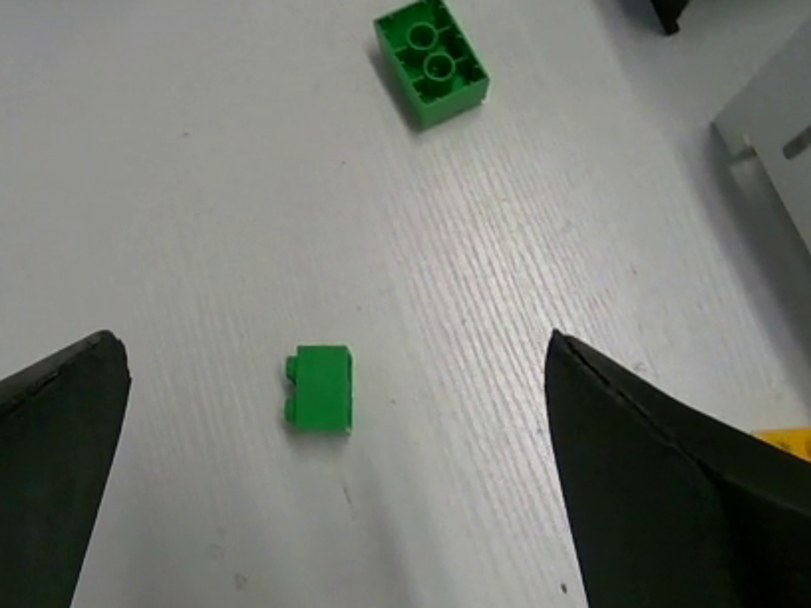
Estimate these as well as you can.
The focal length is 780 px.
Query: Point to a small green brick, then give the depth in inches.
Result: [319, 388], 11.4 in
